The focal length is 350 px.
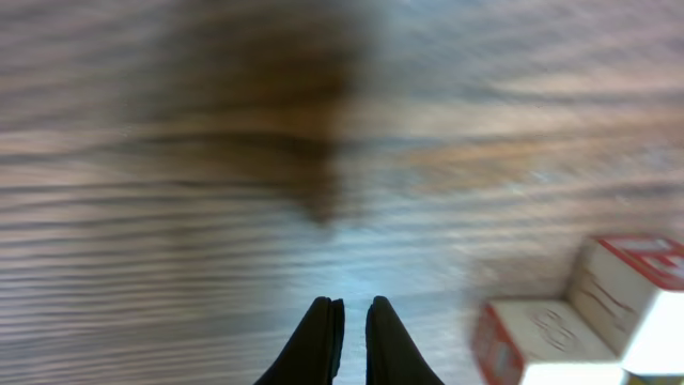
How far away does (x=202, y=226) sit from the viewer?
0.111 metres

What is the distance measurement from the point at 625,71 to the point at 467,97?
0.046 m

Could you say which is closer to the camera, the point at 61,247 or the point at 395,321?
the point at 395,321

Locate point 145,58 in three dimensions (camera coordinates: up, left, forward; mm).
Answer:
(35, 52, 90)

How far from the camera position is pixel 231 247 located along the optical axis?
11.5 centimetres

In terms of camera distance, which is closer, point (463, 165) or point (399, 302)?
point (463, 165)

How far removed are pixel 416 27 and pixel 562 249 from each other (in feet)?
0.303

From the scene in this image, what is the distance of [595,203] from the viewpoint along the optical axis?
4.55 inches

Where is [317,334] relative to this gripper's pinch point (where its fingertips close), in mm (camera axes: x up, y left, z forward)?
(5, 4, -24)

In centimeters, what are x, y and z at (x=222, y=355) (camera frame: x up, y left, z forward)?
(-6.3, 4.7, 13.5)

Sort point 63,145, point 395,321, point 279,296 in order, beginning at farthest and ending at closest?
point 279,296, point 63,145, point 395,321

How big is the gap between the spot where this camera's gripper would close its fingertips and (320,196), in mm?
36

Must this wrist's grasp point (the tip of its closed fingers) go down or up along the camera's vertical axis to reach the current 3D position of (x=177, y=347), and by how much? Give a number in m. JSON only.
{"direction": "down", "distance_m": 0.025}

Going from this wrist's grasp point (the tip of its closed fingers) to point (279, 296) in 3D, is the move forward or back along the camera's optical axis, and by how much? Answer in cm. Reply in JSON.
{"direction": "forward", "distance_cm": 2.9}

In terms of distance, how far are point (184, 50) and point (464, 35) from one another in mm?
74

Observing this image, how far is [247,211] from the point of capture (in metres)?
0.110

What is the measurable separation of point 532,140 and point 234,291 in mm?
110

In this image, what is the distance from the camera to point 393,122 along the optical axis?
0.330 feet

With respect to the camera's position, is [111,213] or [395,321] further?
[111,213]

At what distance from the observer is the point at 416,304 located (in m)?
0.129

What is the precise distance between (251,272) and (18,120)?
3.10 inches

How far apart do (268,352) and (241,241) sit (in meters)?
0.051

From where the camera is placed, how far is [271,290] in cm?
12.3

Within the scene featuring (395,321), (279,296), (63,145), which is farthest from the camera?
(279,296)

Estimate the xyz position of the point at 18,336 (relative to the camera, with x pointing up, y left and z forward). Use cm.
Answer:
(-5.2, 11.8, 12.6)

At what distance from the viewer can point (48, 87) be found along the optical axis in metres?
0.092

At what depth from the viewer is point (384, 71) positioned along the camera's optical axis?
0.095m
